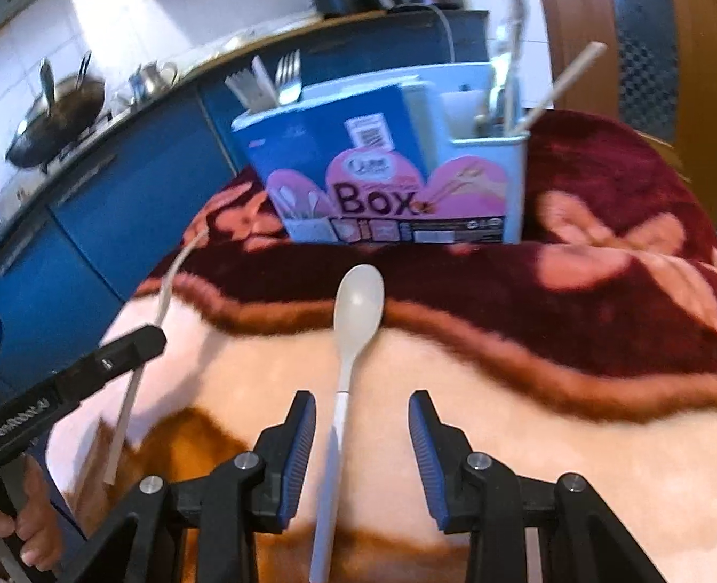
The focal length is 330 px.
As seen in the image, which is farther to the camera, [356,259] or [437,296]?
[356,259]

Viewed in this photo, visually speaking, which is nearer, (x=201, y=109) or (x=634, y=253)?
(x=634, y=253)

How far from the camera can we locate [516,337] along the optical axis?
150mm

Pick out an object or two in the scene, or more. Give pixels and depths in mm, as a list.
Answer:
- pale plastic spoon [354, 320]: 176 mm

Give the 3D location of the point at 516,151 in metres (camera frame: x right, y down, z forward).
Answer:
(0.088, -0.080, 0.158)

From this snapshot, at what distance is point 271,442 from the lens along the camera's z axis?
8.5 cm

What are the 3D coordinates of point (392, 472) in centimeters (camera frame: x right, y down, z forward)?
(1.5, 7.5, 12.2)

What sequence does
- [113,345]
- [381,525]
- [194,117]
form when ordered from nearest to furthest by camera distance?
[381,525] → [113,345] → [194,117]

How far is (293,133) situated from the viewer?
0.177 meters

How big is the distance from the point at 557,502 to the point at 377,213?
18.8 centimetres

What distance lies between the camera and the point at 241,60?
55.1 cm

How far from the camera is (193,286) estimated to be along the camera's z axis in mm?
266

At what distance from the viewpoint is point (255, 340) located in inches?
7.82

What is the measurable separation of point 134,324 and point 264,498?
27.8 centimetres

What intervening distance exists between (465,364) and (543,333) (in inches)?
1.78

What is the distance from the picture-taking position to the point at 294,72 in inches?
8.55

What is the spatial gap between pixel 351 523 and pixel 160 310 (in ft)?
0.517

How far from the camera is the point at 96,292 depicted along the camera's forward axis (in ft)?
1.750
